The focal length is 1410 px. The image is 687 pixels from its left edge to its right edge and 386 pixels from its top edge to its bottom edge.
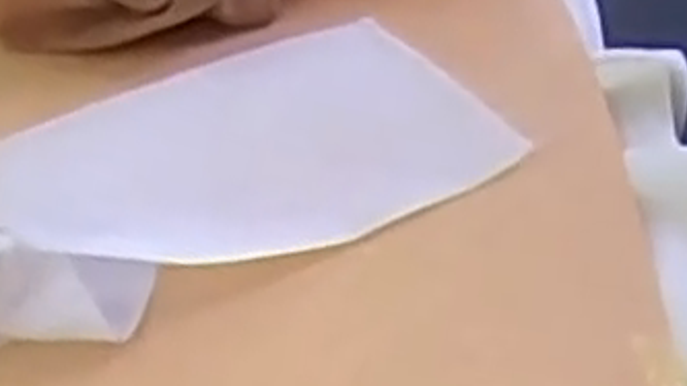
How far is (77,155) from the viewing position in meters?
0.47

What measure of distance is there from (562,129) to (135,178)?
0.486 ft

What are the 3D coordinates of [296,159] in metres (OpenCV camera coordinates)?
(-0.016, -0.011, 0.488)

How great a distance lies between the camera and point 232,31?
543mm

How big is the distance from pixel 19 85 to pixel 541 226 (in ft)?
0.65

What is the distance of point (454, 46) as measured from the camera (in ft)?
1.73

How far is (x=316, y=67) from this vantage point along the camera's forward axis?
20.20 inches

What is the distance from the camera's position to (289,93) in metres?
0.50

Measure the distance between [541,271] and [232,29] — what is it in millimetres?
167

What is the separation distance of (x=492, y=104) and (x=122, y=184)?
13.3 cm

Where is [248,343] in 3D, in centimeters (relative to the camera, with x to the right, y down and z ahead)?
(-2.8, 4.5, 42.3)

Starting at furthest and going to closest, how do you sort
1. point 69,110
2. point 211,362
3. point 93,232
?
1. point 69,110
2. point 93,232
3. point 211,362

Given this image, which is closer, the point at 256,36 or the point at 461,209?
the point at 461,209

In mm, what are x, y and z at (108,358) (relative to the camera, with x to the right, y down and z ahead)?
(-70, 49, 419)

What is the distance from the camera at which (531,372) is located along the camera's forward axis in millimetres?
426

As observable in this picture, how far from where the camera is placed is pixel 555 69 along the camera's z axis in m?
0.52

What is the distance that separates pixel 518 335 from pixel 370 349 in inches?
1.84

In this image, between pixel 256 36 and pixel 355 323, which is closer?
pixel 355 323

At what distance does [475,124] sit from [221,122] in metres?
0.09

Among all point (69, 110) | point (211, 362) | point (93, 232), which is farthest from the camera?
point (69, 110)

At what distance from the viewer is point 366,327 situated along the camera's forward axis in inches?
16.96

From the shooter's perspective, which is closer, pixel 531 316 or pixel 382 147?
pixel 531 316

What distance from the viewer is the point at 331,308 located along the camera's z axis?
0.43 m
